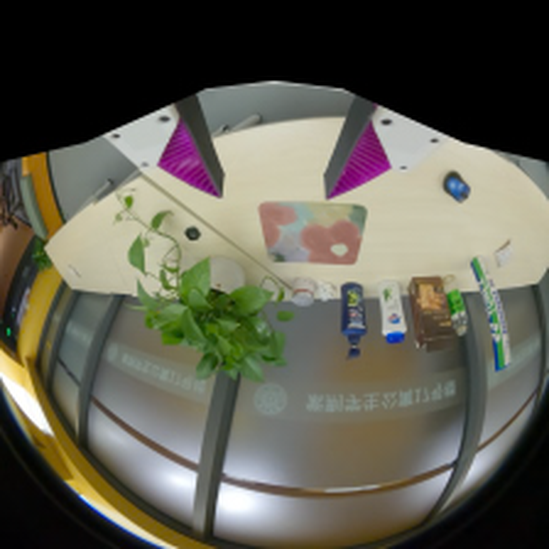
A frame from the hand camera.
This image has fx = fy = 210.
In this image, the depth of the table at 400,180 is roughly thirty-seven centimetres.
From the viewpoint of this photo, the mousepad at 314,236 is fifty-four centimetres away.
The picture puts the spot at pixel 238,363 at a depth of fifty-one centimetres.
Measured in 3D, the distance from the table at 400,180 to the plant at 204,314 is fifty-seven centimetres.
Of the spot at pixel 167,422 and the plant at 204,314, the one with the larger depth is the spot at pixel 167,422.
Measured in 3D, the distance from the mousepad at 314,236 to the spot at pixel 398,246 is twenty-four centimetres.
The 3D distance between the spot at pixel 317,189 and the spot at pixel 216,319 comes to forty centimetres.
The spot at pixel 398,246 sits fifty-one centimetres from the camera.
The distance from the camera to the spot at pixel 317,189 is forty-four centimetres.
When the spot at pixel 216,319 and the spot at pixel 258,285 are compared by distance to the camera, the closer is the spot at pixel 216,319.
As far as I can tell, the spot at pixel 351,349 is fifty-six centimetres from the camera.
